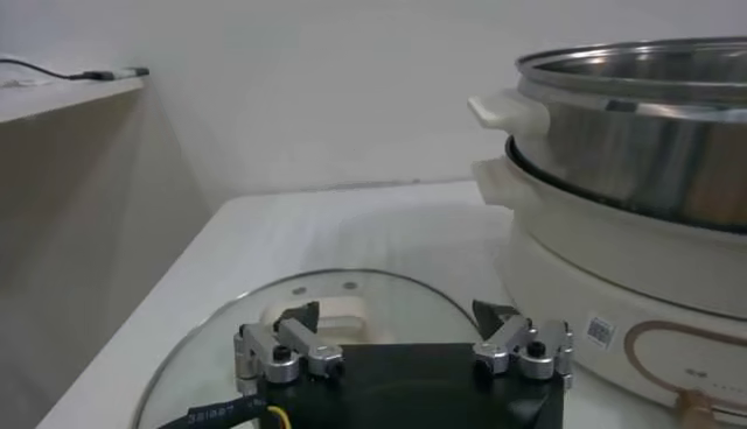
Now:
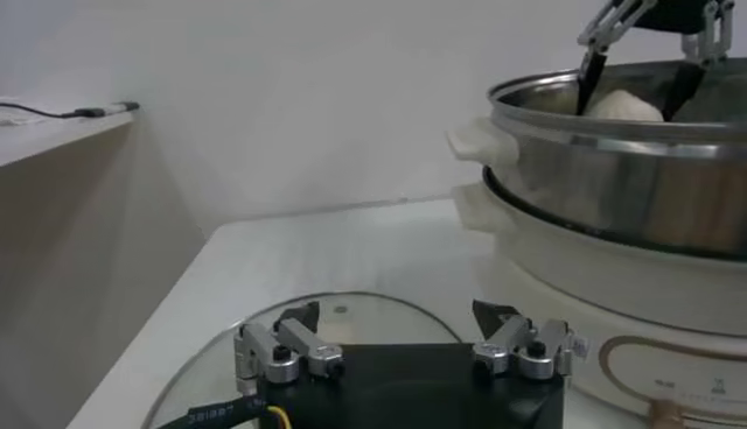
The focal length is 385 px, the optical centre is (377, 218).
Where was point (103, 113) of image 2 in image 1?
[112, 77]
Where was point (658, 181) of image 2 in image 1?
[708, 150]
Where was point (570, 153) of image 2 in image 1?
[605, 120]
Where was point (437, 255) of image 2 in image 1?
[449, 237]
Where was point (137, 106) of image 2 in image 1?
[146, 72]
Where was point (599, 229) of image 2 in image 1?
[635, 203]
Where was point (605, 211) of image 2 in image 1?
[641, 184]
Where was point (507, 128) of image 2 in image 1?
[536, 97]
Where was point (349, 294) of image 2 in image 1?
[359, 271]
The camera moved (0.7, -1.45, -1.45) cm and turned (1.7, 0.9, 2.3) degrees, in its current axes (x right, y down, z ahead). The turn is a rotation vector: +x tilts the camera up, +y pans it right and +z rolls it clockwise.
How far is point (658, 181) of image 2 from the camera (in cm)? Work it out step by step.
In image 1: (708, 150)
Lens distortion: small
Corrected for the turn = (708, 150) rotated by (-1.7, -0.9, -2.3) degrees = (693, 150)
Shift in x = 693 − 658 = 35 px
Pixels from centre = 693 − 377 = 316 px
Depth = (focal length × move right − pixels from centre × move ahead) / shift = (385 × 0.7 − 316 × (-1.45)) / 35 = (269.5 − (-458.2)) / 35 = 727.7 / 35 = 20.8 cm
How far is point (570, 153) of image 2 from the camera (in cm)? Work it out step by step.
In image 1: (605, 120)
Lens distortion: small
Corrected for the turn = (605, 120) rotated by (-1.7, -0.9, -2.3) degrees = (591, 124)
Shift in y = 124 − 153 = -29 px
Pixels from centre = 124 − 218 = -94 px
Depth = (focal length × move down − pixels from centre × move ahead) / shift = (385 × (-1.45) − (-94) × (-1.45)) / (-29) = (-558.25 − 136.3) / (-29) = -694.55 / (-29) = 23.9 cm
